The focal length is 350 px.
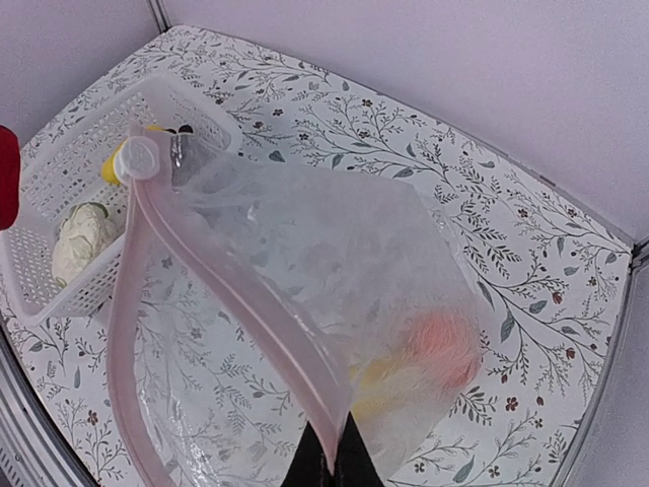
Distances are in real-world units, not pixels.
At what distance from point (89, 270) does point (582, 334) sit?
58.1cm

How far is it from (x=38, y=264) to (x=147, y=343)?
215mm

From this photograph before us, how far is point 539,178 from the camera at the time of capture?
472 mm

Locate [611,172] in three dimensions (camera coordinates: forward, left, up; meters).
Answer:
(0.376, -0.416, 0.099)

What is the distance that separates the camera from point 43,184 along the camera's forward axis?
1.316ft

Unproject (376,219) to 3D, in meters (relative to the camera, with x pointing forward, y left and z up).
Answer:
(0.404, -0.060, 0.026)

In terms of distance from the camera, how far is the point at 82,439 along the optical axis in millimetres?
308

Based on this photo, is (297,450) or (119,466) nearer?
(297,450)

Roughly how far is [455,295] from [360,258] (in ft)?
0.372

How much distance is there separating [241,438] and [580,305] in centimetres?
44.3

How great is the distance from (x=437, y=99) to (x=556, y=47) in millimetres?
218

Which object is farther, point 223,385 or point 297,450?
point 223,385

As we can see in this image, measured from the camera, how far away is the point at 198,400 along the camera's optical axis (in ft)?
1.106

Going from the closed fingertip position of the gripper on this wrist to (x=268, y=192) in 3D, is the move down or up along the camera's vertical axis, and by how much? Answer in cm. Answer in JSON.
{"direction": "up", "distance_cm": 11.3}

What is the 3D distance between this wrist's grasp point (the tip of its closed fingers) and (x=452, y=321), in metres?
0.269

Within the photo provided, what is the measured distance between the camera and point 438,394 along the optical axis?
308mm

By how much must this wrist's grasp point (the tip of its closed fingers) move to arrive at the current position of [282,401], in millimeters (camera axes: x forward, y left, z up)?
(244, 47, -116)

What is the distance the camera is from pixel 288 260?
0.382 meters

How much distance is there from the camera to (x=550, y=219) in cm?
42.3

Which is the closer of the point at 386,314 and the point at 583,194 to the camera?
the point at 386,314

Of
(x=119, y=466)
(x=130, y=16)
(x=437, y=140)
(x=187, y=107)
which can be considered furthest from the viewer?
(x=130, y=16)

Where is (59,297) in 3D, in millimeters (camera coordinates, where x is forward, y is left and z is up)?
(286, 280, -59)

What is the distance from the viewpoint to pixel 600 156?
14.73 inches

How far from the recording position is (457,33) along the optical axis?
15.30 inches

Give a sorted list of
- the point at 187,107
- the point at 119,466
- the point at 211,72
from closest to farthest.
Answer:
the point at 119,466, the point at 187,107, the point at 211,72

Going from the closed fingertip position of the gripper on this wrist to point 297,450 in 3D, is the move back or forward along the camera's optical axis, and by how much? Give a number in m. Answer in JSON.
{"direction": "back", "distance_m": 0.025}

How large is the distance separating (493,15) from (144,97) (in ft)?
1.683
